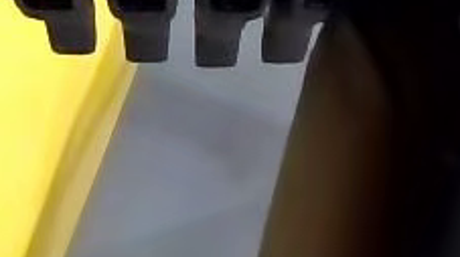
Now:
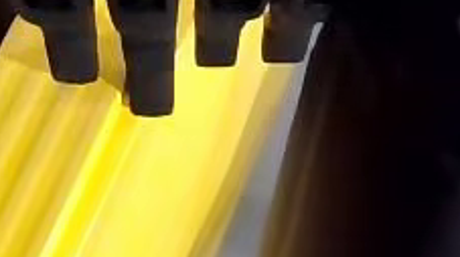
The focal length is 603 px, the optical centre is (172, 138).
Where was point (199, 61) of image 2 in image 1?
on the gripper
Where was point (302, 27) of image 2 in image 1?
on the gripper
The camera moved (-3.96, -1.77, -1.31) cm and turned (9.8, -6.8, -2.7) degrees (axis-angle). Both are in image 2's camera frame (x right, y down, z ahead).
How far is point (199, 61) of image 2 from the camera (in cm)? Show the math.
Match in image 1: it moves with the camera, so can't triangulate
Depth ≈ 14.4 cm
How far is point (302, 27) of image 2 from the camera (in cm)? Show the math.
Match in image 1: it moves with the camera, so can't triangulate
Depth ≈ 12.5 cm
